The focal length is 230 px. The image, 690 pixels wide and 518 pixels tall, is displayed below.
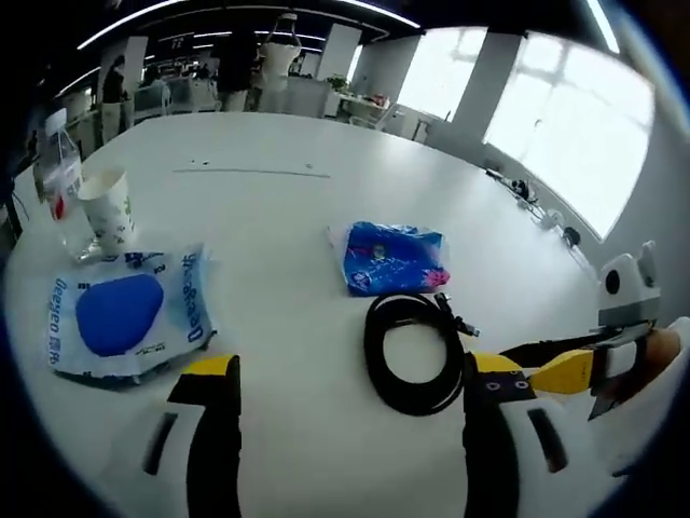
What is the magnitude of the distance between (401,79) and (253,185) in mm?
4612

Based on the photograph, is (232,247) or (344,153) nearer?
(232,247)

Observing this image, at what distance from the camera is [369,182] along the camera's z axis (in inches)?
16.56

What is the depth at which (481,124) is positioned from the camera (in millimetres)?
2043

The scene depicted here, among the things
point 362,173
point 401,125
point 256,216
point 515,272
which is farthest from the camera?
point 401,125

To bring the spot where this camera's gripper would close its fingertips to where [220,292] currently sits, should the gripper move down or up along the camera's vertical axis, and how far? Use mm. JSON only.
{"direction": "up", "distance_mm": 19}

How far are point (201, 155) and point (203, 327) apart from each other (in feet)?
1.28

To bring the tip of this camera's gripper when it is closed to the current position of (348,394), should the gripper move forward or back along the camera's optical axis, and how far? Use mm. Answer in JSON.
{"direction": "forward", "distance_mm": 20}

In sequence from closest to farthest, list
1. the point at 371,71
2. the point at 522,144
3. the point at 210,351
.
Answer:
1. the point at 210,351
2. the point at 522,144
3. the point at 371,71

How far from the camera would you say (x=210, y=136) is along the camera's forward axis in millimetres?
434

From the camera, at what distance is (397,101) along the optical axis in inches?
139.60

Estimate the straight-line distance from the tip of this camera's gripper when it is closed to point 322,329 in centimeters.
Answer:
6.0

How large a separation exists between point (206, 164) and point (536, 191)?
1730mm

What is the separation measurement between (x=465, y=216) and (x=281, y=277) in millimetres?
414

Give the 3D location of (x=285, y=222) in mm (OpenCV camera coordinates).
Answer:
(-81, -41, 266)

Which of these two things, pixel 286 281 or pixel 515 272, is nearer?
pixel 286 281

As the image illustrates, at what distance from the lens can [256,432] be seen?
10.5 cm

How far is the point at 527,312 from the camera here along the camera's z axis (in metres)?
0.27

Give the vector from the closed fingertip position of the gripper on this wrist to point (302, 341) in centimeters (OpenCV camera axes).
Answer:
(-3.6, 1.6, 4.2)

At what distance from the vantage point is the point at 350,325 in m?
0.19

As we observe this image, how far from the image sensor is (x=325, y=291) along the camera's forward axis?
8.23 inches

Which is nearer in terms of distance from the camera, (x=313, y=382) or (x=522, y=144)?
(x=313, y=382)

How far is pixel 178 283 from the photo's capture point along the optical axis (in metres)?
0.15

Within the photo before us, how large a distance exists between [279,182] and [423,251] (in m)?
0.24

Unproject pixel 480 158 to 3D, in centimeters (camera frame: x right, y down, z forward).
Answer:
(147.7, -113.4, 214.8)

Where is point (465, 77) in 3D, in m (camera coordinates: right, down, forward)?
(1.582, -2.507, 2.140)

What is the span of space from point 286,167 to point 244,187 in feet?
0.35
